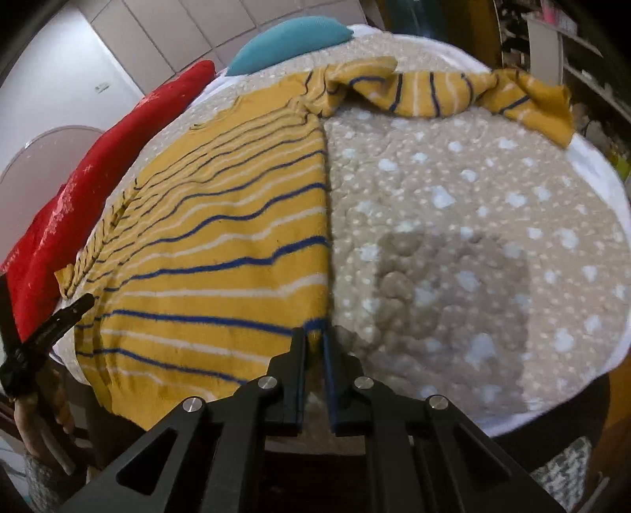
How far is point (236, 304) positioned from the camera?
0.488 feet

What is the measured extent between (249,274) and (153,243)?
0.490 feet

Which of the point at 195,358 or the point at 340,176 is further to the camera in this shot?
the point at 340,176

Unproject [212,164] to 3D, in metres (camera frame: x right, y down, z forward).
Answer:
(-0.117, -0.126, 0.251)

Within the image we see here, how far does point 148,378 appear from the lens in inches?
5.91

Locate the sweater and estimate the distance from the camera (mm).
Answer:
[221,245], 178 mm

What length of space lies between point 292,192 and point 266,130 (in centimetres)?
13.5

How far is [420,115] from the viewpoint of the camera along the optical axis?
0.603 feet

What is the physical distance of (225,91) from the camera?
0.474m

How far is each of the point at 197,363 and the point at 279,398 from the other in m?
0.098

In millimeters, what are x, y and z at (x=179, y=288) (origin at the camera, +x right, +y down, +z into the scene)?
(-106, 14, 175)

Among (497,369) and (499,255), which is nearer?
(497,369)

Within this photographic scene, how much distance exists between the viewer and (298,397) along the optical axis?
7.2 centimetres

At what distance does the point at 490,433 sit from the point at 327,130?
0.925ft

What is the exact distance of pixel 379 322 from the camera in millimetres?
128

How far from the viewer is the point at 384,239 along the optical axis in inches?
5.75

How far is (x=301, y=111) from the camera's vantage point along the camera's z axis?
24.5 centimetres

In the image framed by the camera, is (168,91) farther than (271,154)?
Yes
